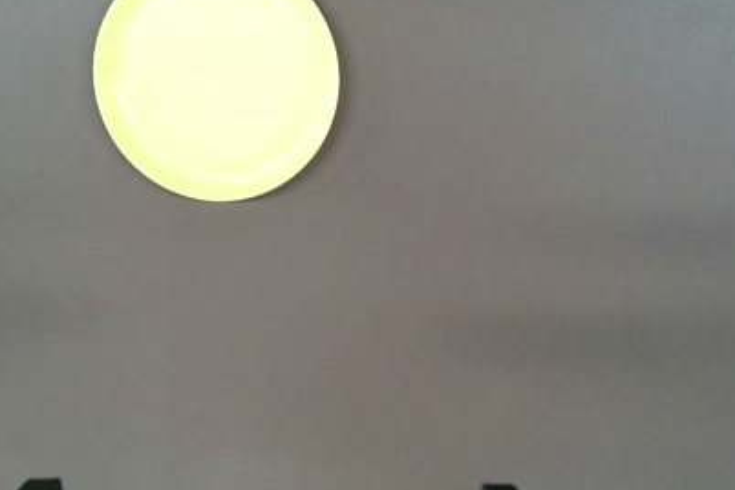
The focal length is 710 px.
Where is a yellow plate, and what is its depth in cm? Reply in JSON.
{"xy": [214, 48], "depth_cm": 53.5}
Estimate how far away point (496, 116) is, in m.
0.54
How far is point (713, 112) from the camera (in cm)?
53.6
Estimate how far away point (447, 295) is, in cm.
58.1
